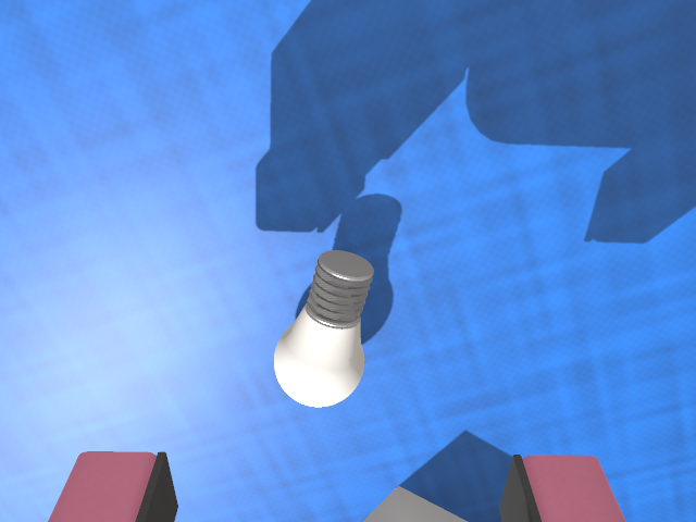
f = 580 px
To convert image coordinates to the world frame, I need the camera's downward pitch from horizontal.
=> around 64°
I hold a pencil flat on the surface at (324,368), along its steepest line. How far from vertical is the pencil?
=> around 61°
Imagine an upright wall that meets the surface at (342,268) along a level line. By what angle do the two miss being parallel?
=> around 0°
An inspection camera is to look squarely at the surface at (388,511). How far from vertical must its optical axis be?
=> around 90°
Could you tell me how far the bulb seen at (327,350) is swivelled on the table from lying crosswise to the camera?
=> around 76°
